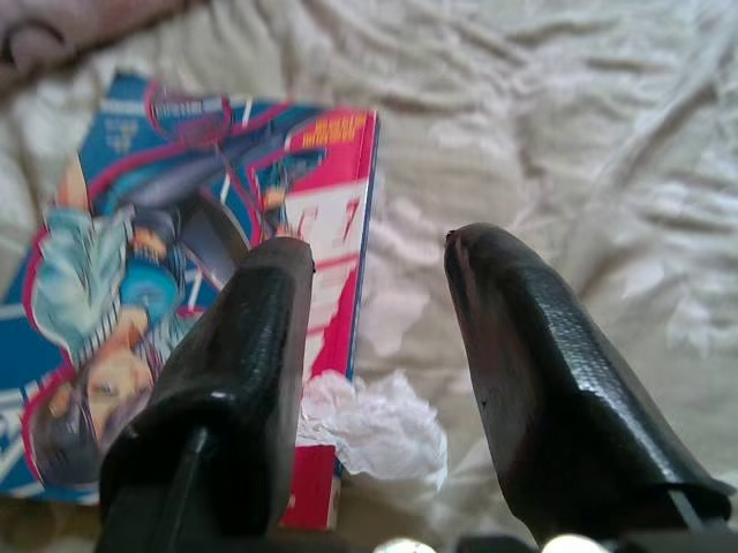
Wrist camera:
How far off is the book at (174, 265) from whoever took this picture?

20.9 centimeters

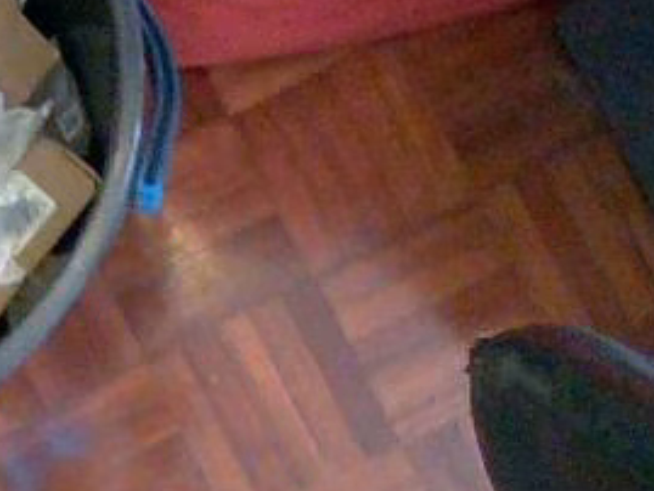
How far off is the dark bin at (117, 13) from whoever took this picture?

41.5 centimeters

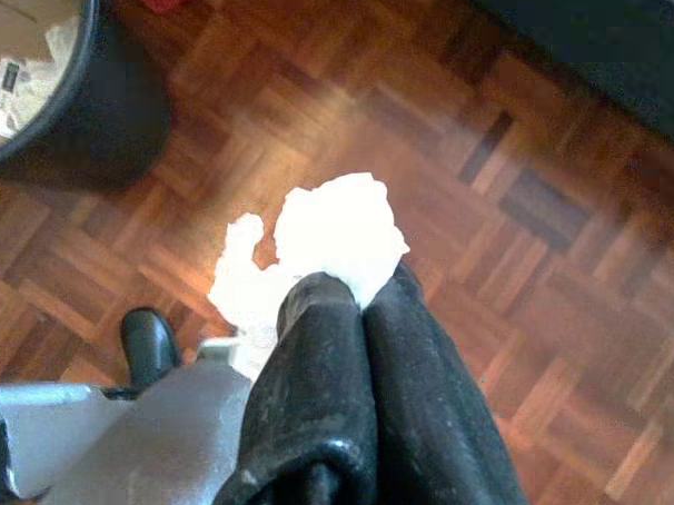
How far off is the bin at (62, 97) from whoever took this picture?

36.0 centimeters

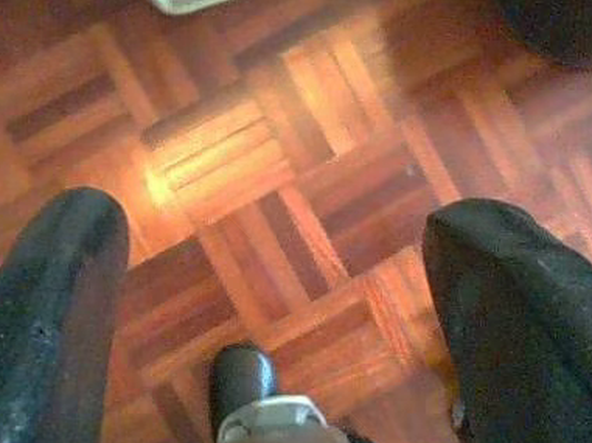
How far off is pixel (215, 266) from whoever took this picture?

67.0 centimeters

